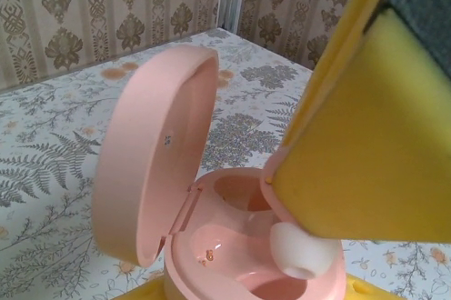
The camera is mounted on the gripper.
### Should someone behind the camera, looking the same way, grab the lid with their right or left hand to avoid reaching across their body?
left

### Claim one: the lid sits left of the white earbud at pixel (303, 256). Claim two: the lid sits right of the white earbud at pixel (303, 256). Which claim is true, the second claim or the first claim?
the first claim

